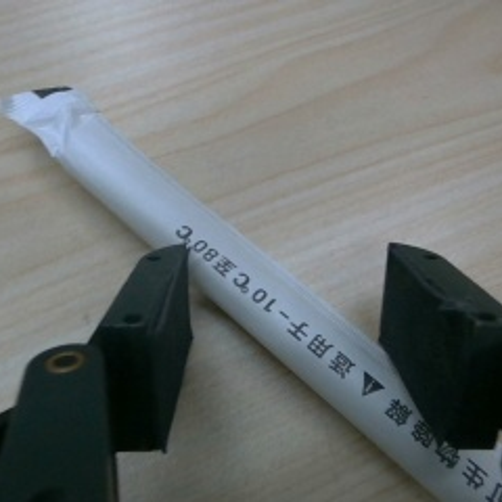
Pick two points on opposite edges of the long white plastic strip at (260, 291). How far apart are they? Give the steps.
True size ≈ 1.4 cm
Opposite edges: (236, 319), (282, 267)
Apparent size = sqrt((282 - 236)^2 + (319 - 267)^2) = 69 px
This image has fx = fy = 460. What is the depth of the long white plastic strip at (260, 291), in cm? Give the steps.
Depth = focal length * true size / apparent size = 460 * 1.4 / 69 = 9.3 cm
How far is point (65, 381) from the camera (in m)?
0.06
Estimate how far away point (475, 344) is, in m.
0.07
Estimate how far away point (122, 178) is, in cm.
10.5
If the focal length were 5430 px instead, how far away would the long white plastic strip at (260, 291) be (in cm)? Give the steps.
Depth = focal length * true size / apparent size = 5430 * 1.4 / 69 = 110.2 cm
